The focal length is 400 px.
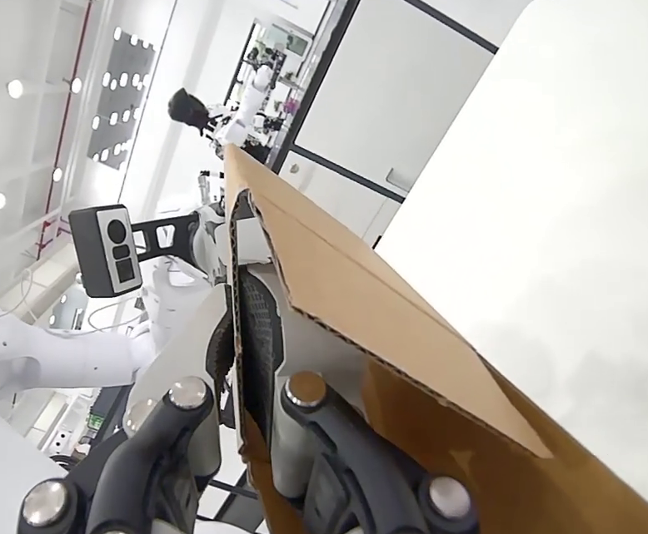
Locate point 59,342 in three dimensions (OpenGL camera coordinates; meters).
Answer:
(-0.367, -0.105, -0.502)

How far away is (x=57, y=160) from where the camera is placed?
5.80 meters

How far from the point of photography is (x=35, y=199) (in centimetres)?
562.7

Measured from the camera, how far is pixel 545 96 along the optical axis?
49.7 centimetres

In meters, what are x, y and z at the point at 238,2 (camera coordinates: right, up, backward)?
(-1.387, 4.194, -6.430)

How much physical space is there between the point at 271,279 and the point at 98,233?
21.6 cm

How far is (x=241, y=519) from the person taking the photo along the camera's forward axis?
1438mm

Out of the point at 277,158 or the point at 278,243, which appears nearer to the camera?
the point at 278,243

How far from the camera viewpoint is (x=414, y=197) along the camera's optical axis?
703 millimetres

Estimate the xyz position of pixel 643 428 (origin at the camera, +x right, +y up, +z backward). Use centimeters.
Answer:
(19.4, -9.9, -24.9)

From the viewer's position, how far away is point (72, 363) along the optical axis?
1.652 feet

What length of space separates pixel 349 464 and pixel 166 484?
0.112 feet

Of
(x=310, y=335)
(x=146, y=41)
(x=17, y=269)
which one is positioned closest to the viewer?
(x=310, y=335)

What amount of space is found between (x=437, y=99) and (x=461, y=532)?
0.95 metres

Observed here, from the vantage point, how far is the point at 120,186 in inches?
245.17

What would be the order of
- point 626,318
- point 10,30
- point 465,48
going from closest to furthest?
point 626,318 < point 465,48 < point 10,30

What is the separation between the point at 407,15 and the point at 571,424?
0.81 metres

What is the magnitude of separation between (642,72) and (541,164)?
112 mm

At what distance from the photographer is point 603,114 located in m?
0.40

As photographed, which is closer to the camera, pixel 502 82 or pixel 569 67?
pixel 569 67

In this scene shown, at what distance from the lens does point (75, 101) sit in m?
5.80

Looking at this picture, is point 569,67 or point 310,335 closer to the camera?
point 310,335

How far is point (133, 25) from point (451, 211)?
7.38 meters
